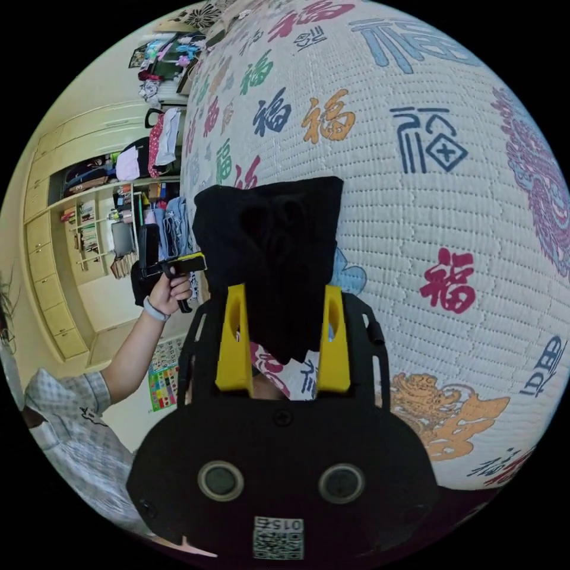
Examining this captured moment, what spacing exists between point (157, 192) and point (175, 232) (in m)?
1.782

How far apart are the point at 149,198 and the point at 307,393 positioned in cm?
251.6

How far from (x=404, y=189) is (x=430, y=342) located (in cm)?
12.0

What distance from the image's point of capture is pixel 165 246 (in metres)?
0.548

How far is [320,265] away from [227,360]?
117 mm

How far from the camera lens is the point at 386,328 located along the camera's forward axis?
5.10 inches

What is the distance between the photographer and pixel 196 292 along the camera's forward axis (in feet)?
2.274

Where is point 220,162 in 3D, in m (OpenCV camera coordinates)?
(-0.142, -0.265, 0.280)

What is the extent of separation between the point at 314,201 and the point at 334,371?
134mm

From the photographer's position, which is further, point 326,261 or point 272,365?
point 272,365

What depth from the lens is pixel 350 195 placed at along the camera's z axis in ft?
0.403

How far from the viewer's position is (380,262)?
0.401 ft

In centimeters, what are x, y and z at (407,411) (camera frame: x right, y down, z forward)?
(13.8, 14.2, 12.8)

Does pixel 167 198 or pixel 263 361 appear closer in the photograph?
pixel 263 361

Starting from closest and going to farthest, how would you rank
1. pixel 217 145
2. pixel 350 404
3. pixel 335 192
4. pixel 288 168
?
pixel 350 404
pixel 335 192
pixel 288 168
pixel 217 145

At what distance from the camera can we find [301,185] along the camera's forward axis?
141mm

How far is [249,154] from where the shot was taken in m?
0.201

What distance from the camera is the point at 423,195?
0.081 metres

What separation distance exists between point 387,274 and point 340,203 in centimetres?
7.3

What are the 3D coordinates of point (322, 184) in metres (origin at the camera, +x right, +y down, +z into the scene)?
(0.030, -0.091, 0.129)

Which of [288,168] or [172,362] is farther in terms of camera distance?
[172,362]

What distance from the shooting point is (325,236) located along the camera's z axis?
143 mm

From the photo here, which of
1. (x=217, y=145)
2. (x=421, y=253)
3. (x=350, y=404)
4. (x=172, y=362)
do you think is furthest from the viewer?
(x=172, y=362)
